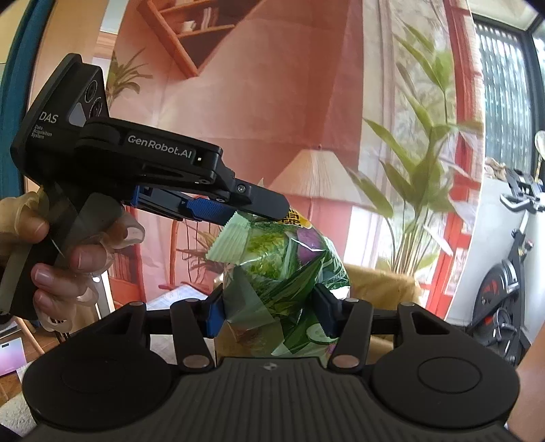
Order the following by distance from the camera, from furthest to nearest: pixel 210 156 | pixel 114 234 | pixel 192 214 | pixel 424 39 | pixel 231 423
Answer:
pixel 424 39 > pixel 192 214 > pixel 114 234 > pixel 210 156 > pixel 231 423

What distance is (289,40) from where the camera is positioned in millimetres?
546

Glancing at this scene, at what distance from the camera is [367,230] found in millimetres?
636

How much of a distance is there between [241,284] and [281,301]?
0.020 meters

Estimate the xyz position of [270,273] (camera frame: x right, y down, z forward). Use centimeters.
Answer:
(0.0, 2.1, 11.5)

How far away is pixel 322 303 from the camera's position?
10.6 cm

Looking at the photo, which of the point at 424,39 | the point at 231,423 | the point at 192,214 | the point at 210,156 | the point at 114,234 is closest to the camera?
the point at 231,423

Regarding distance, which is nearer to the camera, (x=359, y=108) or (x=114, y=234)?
(x=114, y=234)

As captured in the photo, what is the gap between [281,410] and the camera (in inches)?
1.60

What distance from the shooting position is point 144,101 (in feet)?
2.176

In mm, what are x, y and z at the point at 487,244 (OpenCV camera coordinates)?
(1377, 116, 1177)

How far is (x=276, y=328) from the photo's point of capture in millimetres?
117

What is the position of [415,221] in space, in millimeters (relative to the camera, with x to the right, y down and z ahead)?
(384, -15, 596)

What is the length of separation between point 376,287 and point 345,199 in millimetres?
263

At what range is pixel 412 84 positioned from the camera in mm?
514

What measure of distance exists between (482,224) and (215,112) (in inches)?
63.28

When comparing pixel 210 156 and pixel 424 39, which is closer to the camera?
pixel 210 156

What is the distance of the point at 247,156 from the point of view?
649 mm

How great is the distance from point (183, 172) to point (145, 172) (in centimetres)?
2.4

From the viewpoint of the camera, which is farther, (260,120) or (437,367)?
(260,120)

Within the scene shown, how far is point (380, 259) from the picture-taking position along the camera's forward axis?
0.648m

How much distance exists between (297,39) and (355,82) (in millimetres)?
194

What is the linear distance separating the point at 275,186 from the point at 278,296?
556 mm
